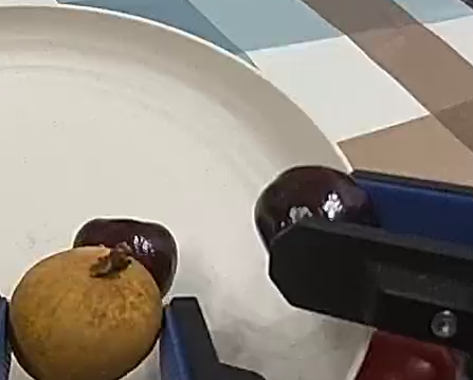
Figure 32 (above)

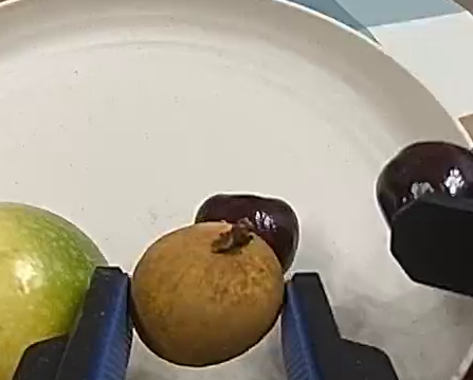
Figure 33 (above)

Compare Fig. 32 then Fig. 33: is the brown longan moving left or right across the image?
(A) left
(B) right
B

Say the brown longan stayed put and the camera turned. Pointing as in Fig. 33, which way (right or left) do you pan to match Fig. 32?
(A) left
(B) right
B

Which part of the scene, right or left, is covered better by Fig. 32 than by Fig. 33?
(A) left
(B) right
B

